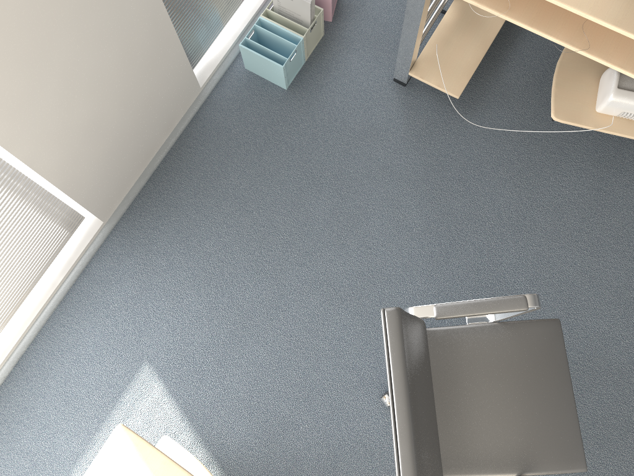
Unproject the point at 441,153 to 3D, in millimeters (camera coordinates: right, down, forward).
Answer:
(594, -402, 2614)

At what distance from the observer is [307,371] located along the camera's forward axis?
2.36m

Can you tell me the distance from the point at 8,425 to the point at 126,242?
0.91 metres

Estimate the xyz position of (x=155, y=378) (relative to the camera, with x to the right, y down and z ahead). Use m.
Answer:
(-0.70, 0.61, 2.37)

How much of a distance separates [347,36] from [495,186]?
3.51 feet

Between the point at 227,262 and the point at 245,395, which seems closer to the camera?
the point at 245,395

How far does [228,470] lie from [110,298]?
2.99ft

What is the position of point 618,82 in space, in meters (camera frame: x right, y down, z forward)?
(1.21, -0.62, 2.20)

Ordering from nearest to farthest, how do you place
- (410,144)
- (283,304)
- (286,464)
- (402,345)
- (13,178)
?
(402,345) < (13,178) < (286,464) < (283,304) < (410,144)

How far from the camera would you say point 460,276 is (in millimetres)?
2449

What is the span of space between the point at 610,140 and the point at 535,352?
1.33 meters

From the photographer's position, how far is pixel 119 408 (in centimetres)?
234

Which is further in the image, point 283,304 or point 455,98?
point 455,98

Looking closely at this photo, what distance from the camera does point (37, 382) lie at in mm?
2385

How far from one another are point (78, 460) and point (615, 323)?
235 centimetres

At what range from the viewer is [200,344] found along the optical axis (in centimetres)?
240

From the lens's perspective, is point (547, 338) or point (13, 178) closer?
point (547, 338)

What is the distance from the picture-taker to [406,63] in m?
2.54

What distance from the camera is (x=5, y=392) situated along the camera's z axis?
238 cm

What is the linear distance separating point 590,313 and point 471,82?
48.2 inches

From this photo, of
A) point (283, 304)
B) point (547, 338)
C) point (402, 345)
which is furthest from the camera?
point (283, 304)

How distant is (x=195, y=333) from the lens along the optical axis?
7.94ft

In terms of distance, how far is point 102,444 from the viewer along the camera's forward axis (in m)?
2.30
